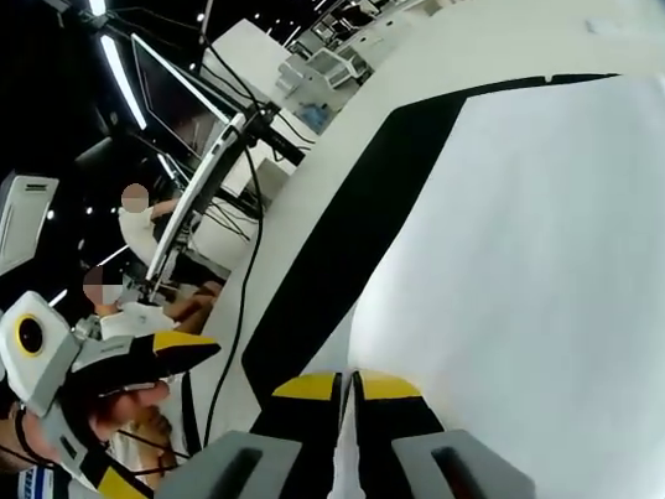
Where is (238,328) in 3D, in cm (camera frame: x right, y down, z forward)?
(-10.1, 8.3, 25.7)

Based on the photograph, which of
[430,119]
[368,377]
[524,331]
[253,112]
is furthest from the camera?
[253,112]

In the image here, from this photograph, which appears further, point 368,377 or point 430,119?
point 430,119

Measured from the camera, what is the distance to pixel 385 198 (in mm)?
188

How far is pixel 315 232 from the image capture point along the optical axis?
0.24m

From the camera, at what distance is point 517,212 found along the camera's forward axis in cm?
9.9

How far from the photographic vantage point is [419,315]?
0.11 meters

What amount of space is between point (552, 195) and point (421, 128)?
0.15 meters

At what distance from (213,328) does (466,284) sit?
0.34 meters

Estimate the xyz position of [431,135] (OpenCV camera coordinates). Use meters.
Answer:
(0.079, -0.093, 0.187)

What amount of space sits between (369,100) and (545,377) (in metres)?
0.41

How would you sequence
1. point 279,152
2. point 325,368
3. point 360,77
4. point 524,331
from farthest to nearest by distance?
point 360,77
point 279,152
point 325,368
point 524,331

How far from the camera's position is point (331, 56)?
232.8 centimetres

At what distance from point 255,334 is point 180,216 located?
0.647ft

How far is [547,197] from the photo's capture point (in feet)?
0.29

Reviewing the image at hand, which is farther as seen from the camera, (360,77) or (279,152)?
(360,77)

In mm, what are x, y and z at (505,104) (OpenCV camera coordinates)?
(124, -107, 137)

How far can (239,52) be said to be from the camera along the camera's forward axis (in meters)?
3.17

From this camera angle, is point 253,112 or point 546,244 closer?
point 546,244

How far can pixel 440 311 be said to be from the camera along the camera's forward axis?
106 millimetres

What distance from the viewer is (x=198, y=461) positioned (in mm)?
42

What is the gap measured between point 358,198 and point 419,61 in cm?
30.5

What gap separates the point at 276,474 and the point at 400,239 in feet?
0.44
